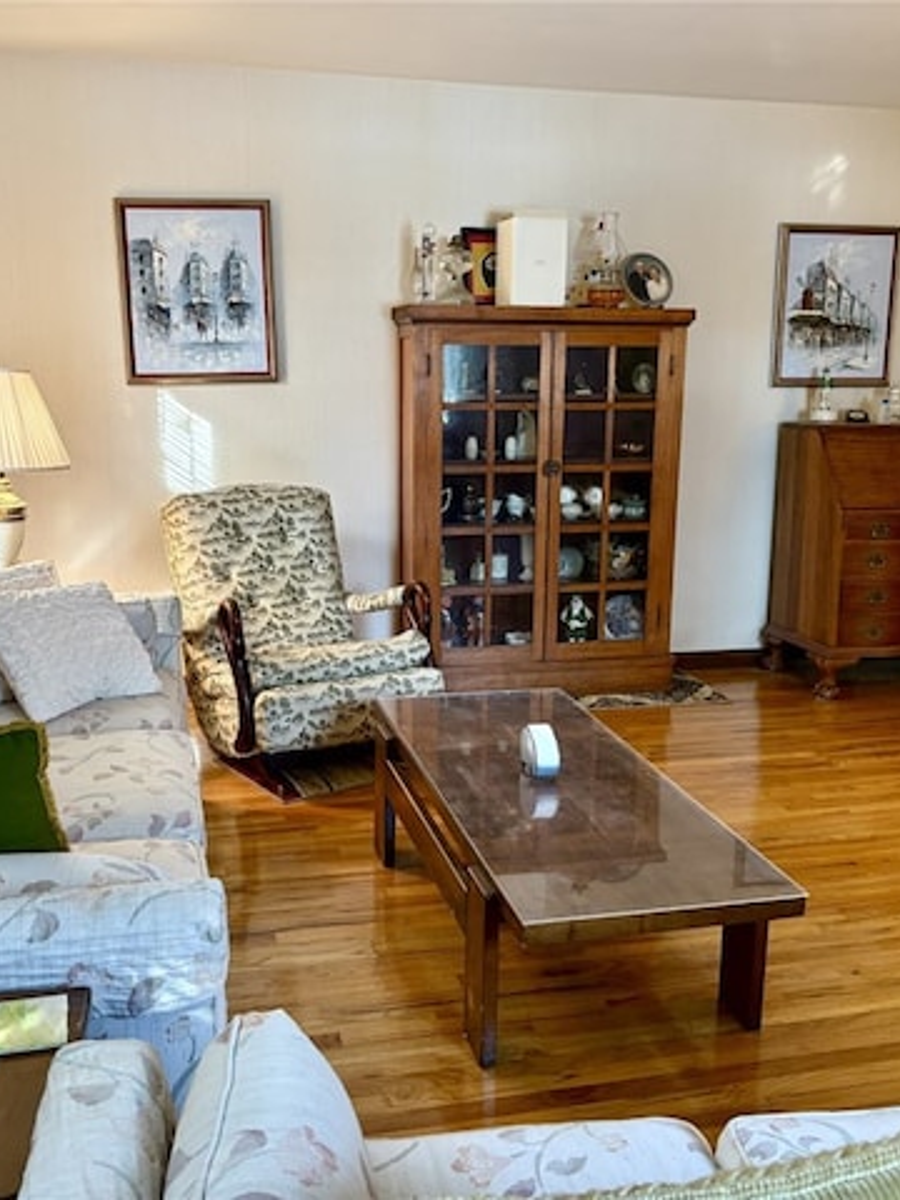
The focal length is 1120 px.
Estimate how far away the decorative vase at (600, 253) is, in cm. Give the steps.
Endpoints: (600, 211), (599, 308)
Physical size ≈ 38.8 cm
Size in pixels = √((600 - 599)² + (308 - 211)²) = 97 px
Distance = focal length × physical size / size in pixels = 1120 × 38.8 / 97 = 448.0 cm
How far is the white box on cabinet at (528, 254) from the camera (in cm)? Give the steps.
Endpoints: (532, 213), (532, 307)
Physical size ≈ 35.4 cm
Size in pixels = 307 - 213 = 94 px
Distance = focal length × physical size / size in pixels = 1120 × 35.4 / 94 = 421.8 cm
